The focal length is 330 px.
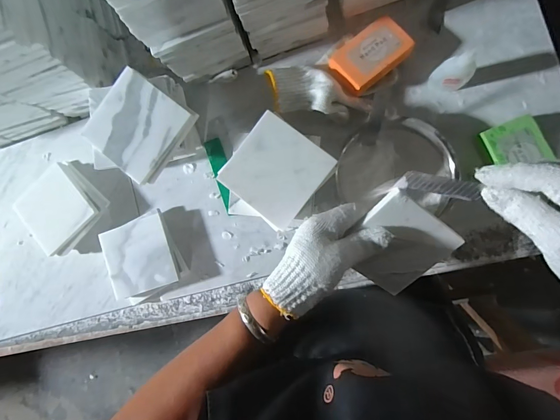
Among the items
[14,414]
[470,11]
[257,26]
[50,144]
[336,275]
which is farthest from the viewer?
[14,414]

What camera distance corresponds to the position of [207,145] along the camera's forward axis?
0.475 meters

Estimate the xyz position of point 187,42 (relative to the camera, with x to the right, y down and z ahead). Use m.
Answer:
(-0.110, -0.199, 0.379)

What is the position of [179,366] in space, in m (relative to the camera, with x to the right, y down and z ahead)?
(-0.101, 0.155, 0.329)

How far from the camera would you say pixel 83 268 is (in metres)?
0.521

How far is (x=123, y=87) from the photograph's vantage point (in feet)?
1.224

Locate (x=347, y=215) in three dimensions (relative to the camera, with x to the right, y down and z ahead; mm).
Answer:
(69, 5, 343)

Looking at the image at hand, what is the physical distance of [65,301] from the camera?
528 mm

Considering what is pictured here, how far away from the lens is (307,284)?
32.0cm

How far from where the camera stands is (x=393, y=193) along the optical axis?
1.077ft

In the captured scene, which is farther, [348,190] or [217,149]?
[217,149]

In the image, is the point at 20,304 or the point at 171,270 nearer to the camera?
the point at 171,270

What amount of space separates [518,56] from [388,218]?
0.300m

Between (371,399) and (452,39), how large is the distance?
0.449 metres

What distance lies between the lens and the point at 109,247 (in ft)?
1.581

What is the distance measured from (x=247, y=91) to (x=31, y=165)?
1.222 ft

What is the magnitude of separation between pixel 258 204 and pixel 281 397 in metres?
0.203

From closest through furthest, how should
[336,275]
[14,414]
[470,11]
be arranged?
[336,275]
[470,11]
[14,414]

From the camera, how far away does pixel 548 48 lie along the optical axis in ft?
1.388

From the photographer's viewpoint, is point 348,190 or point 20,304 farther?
point 20,304

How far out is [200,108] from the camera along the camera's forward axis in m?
0.492

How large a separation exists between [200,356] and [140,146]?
0.239 meters

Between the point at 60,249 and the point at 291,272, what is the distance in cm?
38.1
